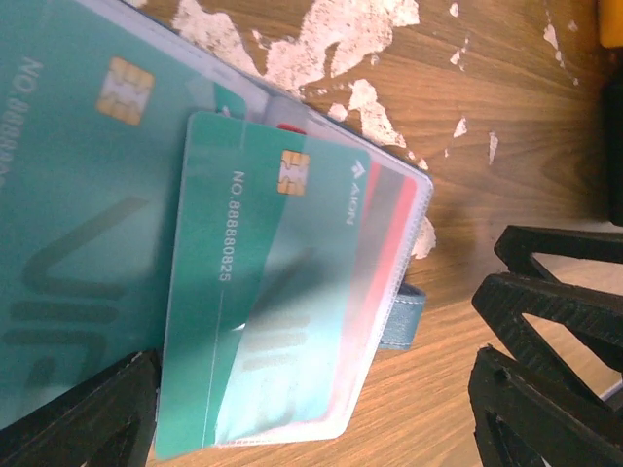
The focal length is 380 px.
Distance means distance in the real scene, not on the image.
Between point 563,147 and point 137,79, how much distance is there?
20.9 cm

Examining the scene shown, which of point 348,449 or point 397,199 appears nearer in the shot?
point 397,199

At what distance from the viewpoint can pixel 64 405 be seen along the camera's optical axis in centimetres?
6.7

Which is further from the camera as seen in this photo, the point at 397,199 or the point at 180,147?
the point at 397,199

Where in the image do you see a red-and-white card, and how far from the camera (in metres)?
[394, 243], 0.126 metres

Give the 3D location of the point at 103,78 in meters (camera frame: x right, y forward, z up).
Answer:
(-0.040, 0.074, 0.031)

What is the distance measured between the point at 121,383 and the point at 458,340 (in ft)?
0.514

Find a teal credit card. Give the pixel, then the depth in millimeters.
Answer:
(224, 292), 95 millimeters

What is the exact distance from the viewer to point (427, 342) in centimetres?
17.3

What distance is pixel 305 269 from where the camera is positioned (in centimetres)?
10.8

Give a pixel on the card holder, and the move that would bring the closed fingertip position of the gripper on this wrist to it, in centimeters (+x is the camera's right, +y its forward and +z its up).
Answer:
(282, 292), offset (-0.8, 1.0, 1.9)

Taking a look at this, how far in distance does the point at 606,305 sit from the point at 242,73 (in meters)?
0.124

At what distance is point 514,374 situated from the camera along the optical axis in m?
0.076

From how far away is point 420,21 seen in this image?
0.128 metres

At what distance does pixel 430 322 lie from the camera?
171mm

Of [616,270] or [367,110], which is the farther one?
[616,270]

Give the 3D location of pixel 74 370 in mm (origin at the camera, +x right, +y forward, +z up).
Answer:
(-54, 87, -30)

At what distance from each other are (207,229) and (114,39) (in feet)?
0.139

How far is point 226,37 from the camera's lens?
0.315 ft

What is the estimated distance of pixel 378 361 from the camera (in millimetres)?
157
